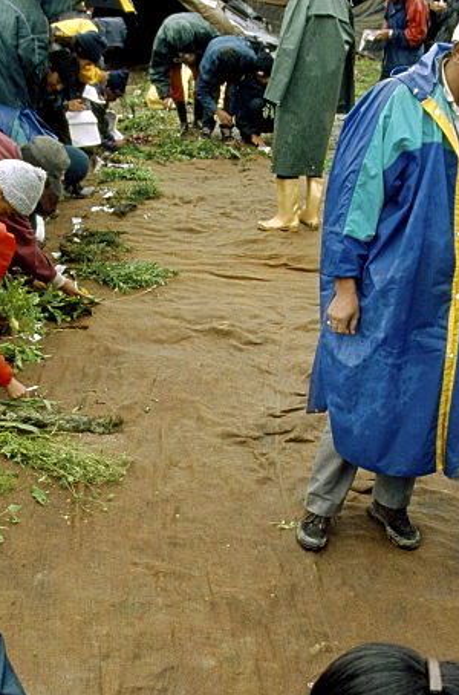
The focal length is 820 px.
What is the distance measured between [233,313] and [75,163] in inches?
86.5

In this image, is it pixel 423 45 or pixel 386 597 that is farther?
pixel 423 45

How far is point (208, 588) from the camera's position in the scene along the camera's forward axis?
353 centimetres

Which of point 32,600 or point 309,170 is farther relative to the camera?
point 309,170

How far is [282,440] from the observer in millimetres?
4757

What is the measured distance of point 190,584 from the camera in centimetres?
354

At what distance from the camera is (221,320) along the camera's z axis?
6098 mm

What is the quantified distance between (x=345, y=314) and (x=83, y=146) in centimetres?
589

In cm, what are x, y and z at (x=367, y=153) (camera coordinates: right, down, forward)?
(52, -70, 319)

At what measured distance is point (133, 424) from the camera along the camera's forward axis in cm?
476

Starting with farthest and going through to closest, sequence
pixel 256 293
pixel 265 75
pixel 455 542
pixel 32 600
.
1. pixel 265 75
2. pixel 256 293
3. pixel 455 542
4. pixel 32 600

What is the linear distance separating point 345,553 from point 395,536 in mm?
268

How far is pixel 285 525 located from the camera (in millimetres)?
3985

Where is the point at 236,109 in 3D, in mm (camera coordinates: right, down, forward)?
(87, -2851, 10540)

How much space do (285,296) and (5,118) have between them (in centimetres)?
250

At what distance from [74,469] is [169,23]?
770cm

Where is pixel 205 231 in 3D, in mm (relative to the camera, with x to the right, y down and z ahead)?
(-218, -1037, 7832)

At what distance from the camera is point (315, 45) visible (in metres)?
6.83

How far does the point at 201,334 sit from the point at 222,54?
4.86 m

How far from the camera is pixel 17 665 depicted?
9.84 feet

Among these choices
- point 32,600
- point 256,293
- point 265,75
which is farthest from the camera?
point 265,75

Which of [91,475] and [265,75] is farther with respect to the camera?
[265,75]

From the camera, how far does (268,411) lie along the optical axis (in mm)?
5035
